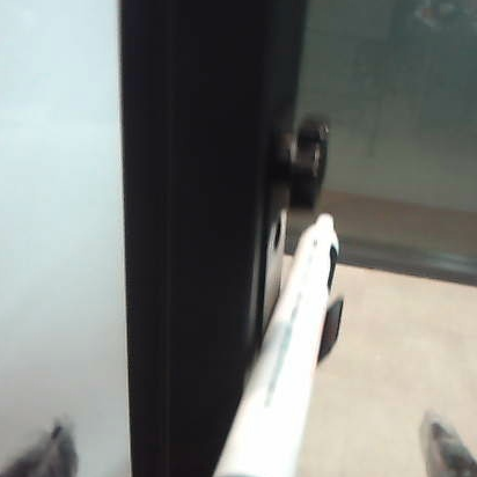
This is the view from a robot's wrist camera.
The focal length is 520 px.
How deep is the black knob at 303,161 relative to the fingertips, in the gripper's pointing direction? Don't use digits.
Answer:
four centimetres
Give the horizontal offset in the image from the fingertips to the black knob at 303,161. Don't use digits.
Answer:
right: one centimetre
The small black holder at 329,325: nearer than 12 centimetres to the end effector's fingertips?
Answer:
yes
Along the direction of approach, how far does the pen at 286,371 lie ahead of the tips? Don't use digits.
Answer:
two centimetres
